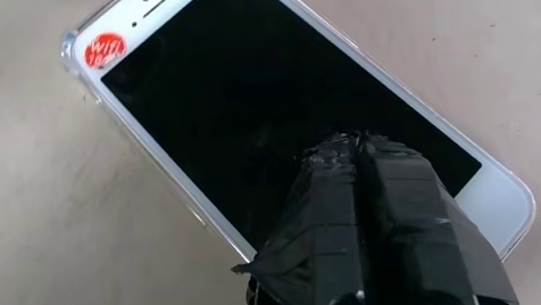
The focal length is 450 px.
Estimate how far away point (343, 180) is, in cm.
7.1
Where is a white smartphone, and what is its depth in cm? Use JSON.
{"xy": [290, 126], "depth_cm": 11.2}
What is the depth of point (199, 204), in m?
0.108
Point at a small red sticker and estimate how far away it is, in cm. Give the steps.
Location: (106, 49)
Edge pixels: (86, 62), (122, 36)
Size in pixels = sqrt((122 - 86)^2 + (62 - 36)^2) = 44 px
Real size ≈ 1.2 cm
Depth = focal length * real size / size in pixels = 450 * 1.2 / 44 = 12.3 cm
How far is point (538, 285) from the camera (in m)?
0.096
